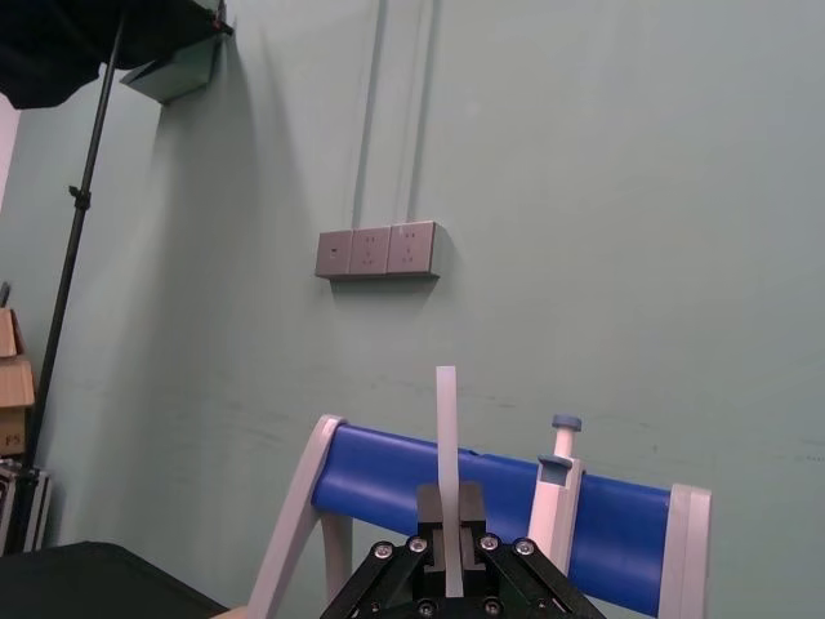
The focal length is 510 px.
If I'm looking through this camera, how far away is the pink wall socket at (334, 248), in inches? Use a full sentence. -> The z-distance from the camera to the pink wall socket at (334, 248) is 38.1 inches.
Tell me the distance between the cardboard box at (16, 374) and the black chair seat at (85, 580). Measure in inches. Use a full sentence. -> The 3D distance between the cardboard box at (16, 374) and the black chair seat at (85, 580) comes to 49.6 inches.
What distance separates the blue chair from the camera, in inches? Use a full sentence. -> In camera coordinates, the blue chair has a depth of 11.4 inches.
